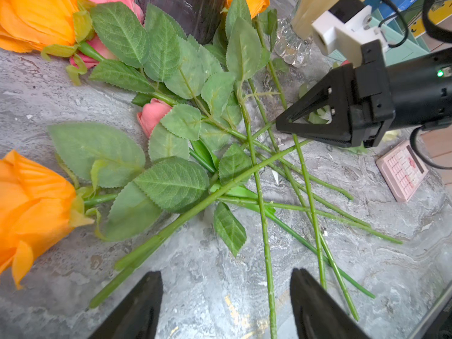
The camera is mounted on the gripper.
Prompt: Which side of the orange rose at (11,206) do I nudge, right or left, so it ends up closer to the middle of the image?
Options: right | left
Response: left

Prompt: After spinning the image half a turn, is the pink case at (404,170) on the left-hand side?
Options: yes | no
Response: yes

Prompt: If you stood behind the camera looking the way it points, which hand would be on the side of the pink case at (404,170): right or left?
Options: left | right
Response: right

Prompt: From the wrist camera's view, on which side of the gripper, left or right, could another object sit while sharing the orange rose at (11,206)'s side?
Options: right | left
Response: left

